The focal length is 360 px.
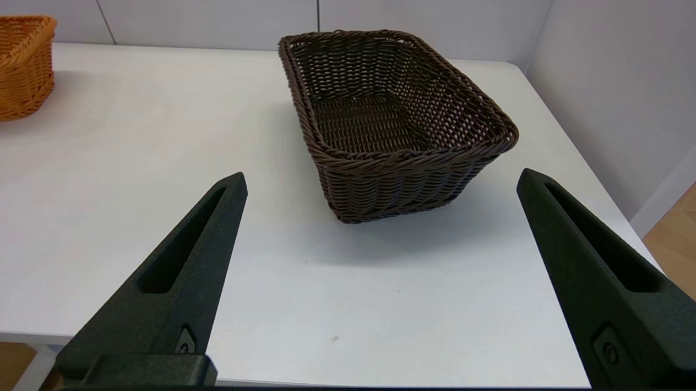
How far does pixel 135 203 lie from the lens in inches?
14.06

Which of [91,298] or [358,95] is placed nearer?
[91,298]

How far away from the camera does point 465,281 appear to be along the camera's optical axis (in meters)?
0.29

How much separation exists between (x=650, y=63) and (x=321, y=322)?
17.14 inches

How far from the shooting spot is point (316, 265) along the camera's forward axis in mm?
303

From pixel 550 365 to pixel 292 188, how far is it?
0.27 m

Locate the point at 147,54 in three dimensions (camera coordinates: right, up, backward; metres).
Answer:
(-0.369, 0.260, -0.651)

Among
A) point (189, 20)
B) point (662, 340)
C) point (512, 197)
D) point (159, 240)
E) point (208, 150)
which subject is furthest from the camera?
point (189, 20)

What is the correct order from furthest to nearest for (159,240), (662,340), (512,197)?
(512,197), (159,240), (662,340)

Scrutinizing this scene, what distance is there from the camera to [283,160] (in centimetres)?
41.6

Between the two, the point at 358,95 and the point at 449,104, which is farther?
the point at 358,95

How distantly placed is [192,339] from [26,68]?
1.828ft

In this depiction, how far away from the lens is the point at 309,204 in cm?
36.0

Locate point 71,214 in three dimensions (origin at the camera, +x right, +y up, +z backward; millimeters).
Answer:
(-268, -19, -342)

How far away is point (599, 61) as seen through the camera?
463 millimetres

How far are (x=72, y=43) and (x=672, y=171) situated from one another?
0.95m

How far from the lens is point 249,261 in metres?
0.30

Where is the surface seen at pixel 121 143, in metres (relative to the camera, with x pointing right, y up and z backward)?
(-0.279, 0.064, -0.436)

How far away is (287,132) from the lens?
18.20 inches

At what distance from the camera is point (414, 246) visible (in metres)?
0.32

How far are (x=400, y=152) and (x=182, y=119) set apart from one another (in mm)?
341

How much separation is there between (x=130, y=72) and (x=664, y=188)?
75.5cm

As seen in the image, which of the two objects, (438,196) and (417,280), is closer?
(417,280)
